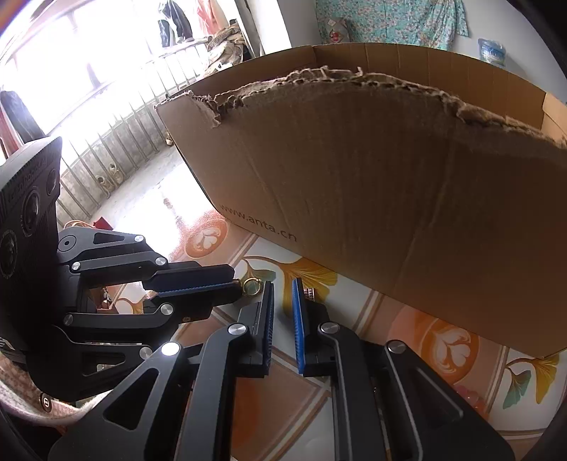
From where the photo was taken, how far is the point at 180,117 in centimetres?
10.1

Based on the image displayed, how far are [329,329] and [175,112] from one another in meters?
0.135

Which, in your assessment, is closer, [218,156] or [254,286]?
[218,156]

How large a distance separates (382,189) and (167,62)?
280.1 centimetres

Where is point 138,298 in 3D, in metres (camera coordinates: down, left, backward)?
(0.058, 0.130, -0.163)

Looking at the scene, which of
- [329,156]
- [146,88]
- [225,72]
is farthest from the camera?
[146,88]

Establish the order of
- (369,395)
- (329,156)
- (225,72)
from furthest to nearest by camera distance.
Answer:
(225,72), (329,156), (369,395)

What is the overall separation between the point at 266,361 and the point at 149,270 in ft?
0.317

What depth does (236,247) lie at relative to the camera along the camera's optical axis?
0.172 meters

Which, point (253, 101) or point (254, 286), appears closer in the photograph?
point (253, 101)

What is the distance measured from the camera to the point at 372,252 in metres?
0.093

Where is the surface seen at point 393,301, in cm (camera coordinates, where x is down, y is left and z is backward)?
(3.9, -6.6, -11.1)

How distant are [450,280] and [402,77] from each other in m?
0.231

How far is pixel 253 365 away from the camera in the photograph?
0.068m

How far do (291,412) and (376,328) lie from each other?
0.066 metres

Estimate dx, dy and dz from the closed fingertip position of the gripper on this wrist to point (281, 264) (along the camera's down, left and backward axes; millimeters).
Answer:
(-16, 1, -21)

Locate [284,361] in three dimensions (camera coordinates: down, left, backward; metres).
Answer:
(0.071, -0.002, -0.107)

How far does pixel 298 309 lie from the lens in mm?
95

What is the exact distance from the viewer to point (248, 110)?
0.070m

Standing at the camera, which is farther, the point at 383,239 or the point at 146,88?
the point at 146,88

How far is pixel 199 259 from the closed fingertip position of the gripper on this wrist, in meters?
0.084

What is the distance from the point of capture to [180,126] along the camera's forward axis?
0.110 metres

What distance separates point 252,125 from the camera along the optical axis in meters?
0.075

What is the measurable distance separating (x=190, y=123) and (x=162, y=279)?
9.3cm

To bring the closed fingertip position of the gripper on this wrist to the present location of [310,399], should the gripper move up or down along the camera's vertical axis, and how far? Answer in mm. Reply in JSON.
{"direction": "down", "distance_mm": 50}

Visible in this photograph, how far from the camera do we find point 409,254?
7.6cm

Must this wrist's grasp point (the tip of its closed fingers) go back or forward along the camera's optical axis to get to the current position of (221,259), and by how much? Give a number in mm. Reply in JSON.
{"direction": "forward", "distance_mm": 38}
